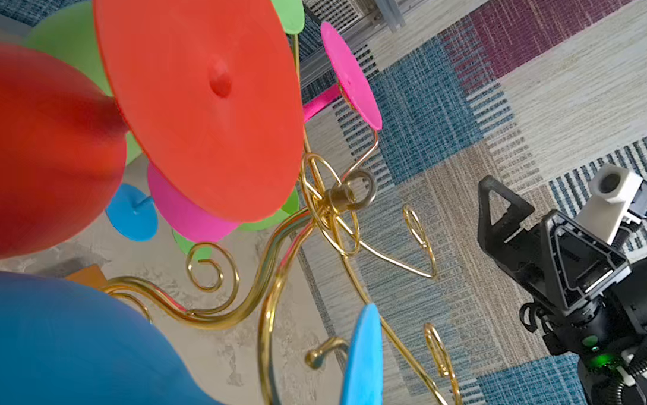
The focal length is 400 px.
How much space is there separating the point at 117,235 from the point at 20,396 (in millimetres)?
417

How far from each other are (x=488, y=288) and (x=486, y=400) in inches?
8.48

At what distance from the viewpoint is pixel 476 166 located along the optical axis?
2.550 ft

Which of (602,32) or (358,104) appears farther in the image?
(602,32)

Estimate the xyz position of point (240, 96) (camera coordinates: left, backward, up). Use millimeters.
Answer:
(24, -124, 29)

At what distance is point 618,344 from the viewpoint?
1.327 feet

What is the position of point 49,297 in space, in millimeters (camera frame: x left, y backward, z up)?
(90, -133, -30)

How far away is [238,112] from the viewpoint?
12.0 cm

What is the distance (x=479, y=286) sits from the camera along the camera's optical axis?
30.29 inches

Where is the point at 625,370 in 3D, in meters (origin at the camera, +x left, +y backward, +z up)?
(-0.311, -0.384, -0.161)

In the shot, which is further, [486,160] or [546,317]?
[486,160]

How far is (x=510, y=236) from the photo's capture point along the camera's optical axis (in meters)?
0.436

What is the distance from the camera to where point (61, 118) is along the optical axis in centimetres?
13.4

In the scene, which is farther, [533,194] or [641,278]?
[533,194]

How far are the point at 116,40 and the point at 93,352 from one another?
0.285ft

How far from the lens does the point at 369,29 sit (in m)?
0.857

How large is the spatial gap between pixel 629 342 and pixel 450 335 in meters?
0.415

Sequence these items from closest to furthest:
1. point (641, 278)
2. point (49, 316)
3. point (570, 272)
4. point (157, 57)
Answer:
point (157, 57)
point (49, 316)
point (570, 272)
point (641, 278)

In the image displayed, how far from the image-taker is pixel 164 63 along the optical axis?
3.94 inches

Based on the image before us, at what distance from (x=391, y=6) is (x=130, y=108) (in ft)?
2.408

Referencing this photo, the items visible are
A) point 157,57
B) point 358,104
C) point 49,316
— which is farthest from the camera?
point 358,104

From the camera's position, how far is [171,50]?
0.342 ft

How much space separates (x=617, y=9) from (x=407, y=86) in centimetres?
36.8
